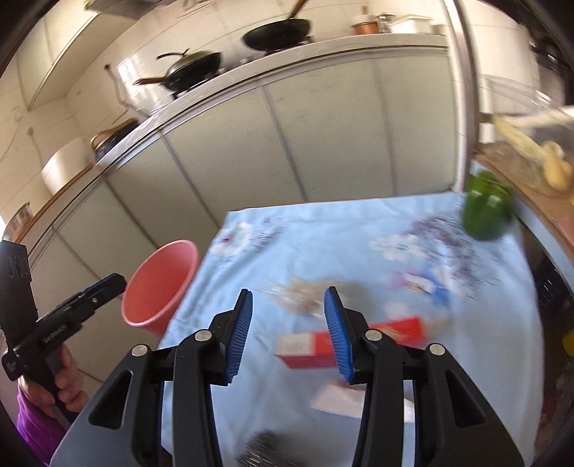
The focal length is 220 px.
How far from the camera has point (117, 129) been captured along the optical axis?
72.0 centimetres

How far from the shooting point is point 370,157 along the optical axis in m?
0.78

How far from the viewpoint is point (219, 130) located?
67.9 centimetres

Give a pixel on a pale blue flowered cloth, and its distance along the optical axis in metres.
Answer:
[273, 363], 0.217 metres

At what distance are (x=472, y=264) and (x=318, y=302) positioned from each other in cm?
20.4

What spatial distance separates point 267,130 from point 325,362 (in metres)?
0.71

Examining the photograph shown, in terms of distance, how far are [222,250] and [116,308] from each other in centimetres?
65.4

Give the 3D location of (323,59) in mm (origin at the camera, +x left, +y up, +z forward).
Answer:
(-114, 572, 535)

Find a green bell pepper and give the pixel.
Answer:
[486, 210]

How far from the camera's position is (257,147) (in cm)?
73.7

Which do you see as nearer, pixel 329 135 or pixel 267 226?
pixel 267 226

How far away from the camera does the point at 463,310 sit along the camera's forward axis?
17.5 centimetres

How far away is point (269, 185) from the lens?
2.757 ft

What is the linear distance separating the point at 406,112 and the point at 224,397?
0.96 meters

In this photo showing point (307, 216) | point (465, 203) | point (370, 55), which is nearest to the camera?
point (465, 203)

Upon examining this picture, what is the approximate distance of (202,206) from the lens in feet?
2.86

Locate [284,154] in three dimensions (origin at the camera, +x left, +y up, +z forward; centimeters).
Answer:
(1.2, 29.8, 76.0)

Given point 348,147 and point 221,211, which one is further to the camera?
point 221,211

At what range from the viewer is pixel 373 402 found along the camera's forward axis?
0.149ft
